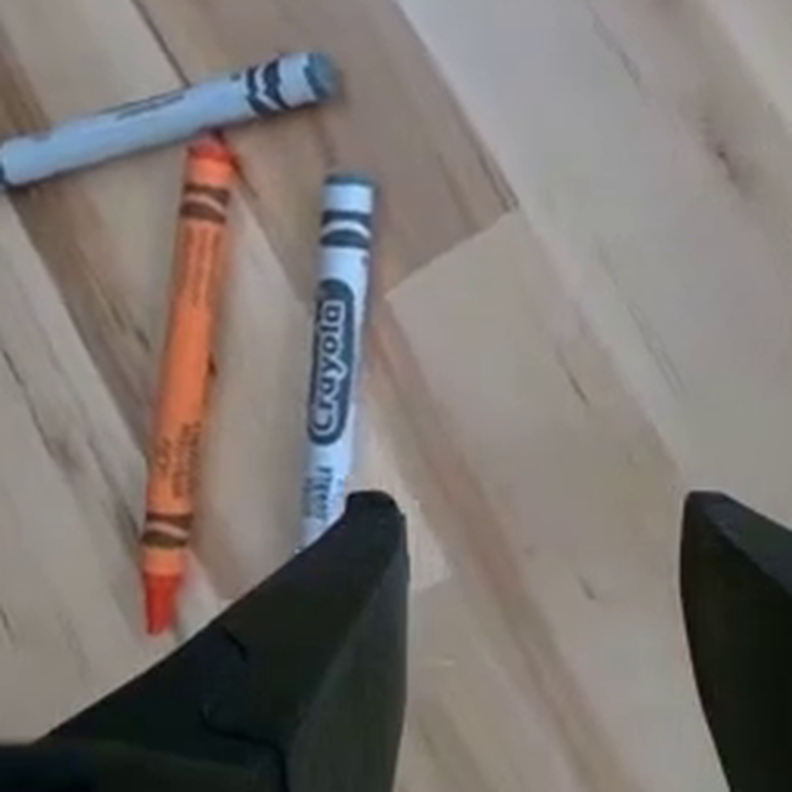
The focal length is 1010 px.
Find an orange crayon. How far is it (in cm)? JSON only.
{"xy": [212, 166], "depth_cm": 18.3}
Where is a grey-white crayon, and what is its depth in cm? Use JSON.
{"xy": [296, 82], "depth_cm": 17.8}
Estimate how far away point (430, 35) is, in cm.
17.9
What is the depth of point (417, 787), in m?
0.182
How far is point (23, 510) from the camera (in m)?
0.203
